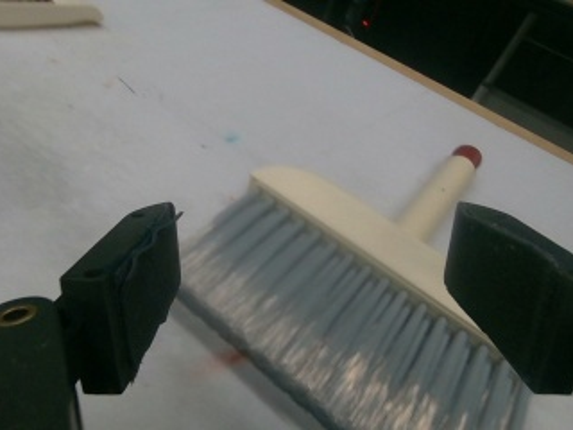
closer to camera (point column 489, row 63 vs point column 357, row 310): point column 357, row 310
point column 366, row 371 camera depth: 14.7 cm
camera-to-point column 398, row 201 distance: 25.7 cm
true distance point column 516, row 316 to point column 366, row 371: 8.1 cm
